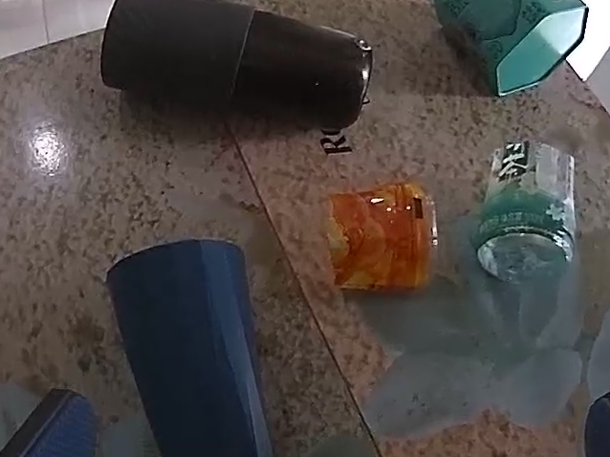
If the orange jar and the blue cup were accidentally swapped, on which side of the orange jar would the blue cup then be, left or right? right
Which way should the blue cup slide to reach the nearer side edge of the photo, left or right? left
